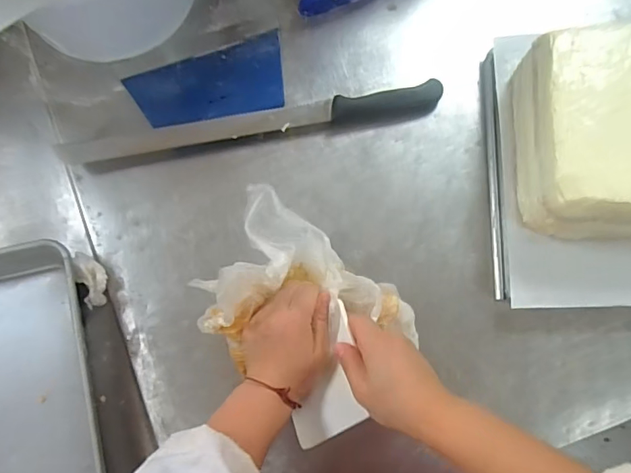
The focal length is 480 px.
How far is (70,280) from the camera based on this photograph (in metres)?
0.461

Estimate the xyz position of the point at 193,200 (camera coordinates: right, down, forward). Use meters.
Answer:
(-0.129, -0.038, 0.511)

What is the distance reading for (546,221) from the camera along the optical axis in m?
0.448

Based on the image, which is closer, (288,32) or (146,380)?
(146,380)

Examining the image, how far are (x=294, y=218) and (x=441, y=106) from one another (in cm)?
21.9

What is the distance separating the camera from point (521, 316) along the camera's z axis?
19.16 inches

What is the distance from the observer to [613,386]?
1.572ft

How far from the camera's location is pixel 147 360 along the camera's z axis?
18.98 inches

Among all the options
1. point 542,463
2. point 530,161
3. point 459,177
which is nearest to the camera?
point 542,463

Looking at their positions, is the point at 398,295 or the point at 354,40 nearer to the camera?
the point at 398,295

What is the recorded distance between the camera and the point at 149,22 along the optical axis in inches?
21.32

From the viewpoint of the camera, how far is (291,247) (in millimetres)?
453

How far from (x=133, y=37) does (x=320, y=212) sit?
11.25 inches

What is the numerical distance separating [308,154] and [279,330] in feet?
0.653

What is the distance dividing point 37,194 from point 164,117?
16.3cm

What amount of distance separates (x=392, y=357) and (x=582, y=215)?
0.215m

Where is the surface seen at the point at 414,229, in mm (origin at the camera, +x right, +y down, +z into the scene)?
(104, -7, 512)

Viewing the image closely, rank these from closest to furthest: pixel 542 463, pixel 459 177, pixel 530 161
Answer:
pixel 542 463
pixel 530 161
pixel 459 177

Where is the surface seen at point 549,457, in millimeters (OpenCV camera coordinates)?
(162, 153, 331)

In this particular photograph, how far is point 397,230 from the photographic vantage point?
51.2 centimetres

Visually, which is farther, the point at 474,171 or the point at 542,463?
the point at 474,171

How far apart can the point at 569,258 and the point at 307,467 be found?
1.092 ft

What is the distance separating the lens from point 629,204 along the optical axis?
0.414 m
